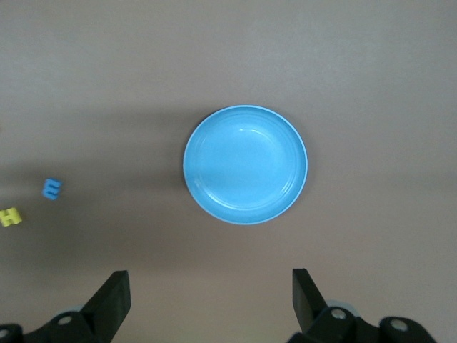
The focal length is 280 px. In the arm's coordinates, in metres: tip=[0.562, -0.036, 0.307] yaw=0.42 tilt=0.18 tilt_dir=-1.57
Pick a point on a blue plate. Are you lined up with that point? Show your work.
Blue plate: at (245, 163)
Going straight down, the gripper lands at: (235, 157)
Offset right in the image: about 0.017 m
Offset up in the image: about -0.010 m
Image right, in the arm's axes = (cos(yaw), sin(yaw)) = (cos(0.42), sin(0.42)) = (0.913, 0.408)
Image up, in the arm's axes = (-sin(yaw), cos(yaw)) = (-0.408, 0.913)
Move = offset right * image right + offset up * image up = 0.017 * (0.913, 0.408) + (-0.010) * (-0.408, 0.913) = (0.020, -0.002) m
New position = tip + move = (0.562, -0.036) + (0.020, -0.002) = (0.582, -0.038) m
Distance to move = sqrt(0.020^2 + (-0.002)^2) = 0.02010 m
Lined up (within 0.02 m)? 0.02010 >= 0.02, so no
